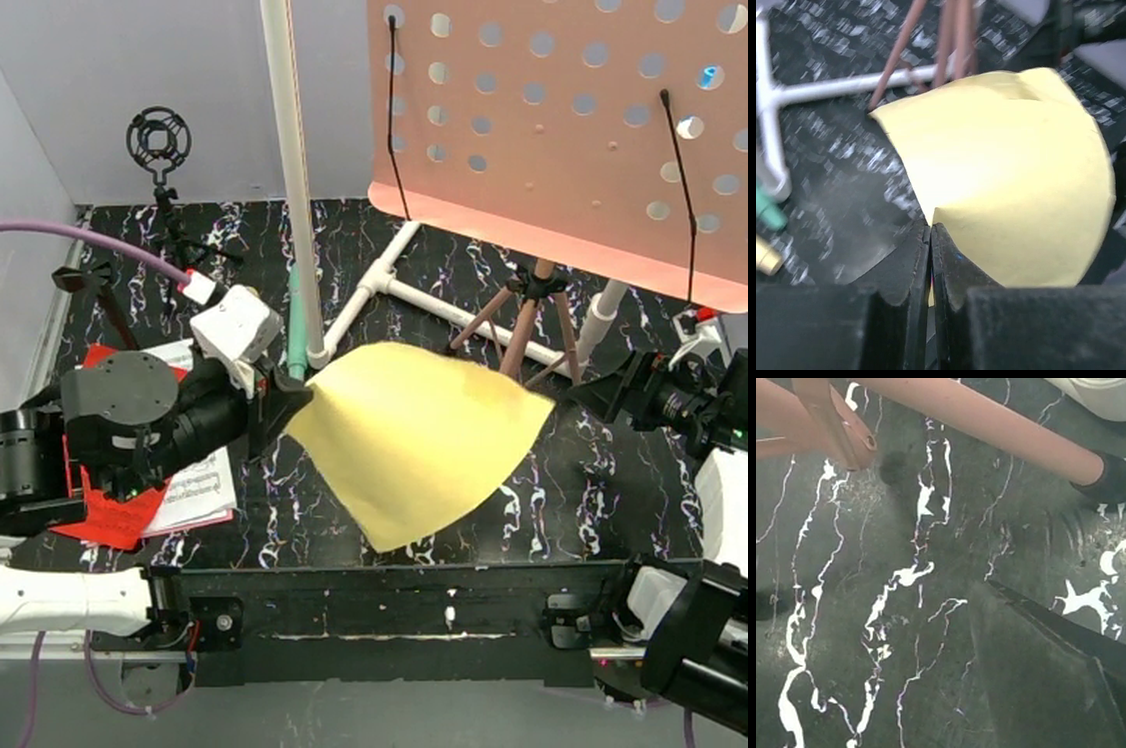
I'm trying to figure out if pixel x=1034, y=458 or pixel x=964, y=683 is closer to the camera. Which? For pixel x=1034, y=458 versus pixel x=964, y=683, closer to the camera is pixel x=1034, y=458.
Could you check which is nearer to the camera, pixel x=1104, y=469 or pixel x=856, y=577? Of pixel x=1104, y=469 and pixel x=856, y=577, the camera is closer to pixel x=1104, y=469.
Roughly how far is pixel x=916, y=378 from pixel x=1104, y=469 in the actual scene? The real-world distance between pixel x=916, y=378 and pixel x=1104, y=469 is approximately 9.8 centimetres.
